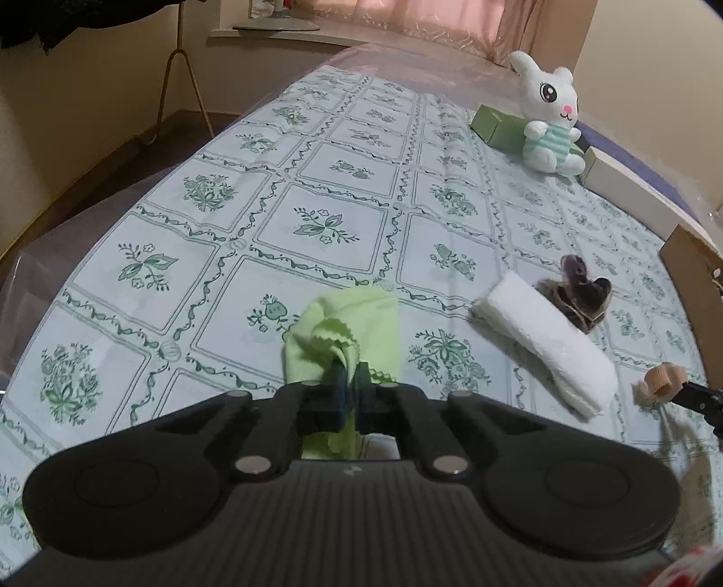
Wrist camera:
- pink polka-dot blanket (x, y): Pink polka-dot blanket not found
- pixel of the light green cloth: <348, 329>
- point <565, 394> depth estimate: 6.9 inches
